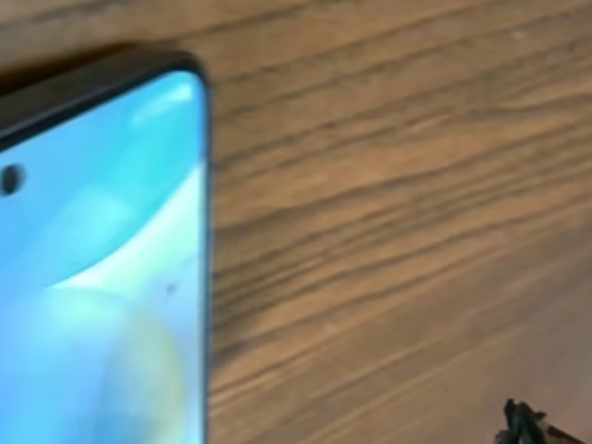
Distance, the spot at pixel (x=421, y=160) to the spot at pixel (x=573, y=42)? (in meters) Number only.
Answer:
0.054
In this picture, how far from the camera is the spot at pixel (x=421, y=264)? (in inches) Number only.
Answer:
6.8
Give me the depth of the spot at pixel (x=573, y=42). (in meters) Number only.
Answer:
0.170
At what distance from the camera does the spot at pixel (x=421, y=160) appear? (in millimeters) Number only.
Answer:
150
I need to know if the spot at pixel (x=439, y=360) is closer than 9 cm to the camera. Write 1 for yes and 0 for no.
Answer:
0
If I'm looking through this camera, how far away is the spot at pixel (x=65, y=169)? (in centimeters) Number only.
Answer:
7.7
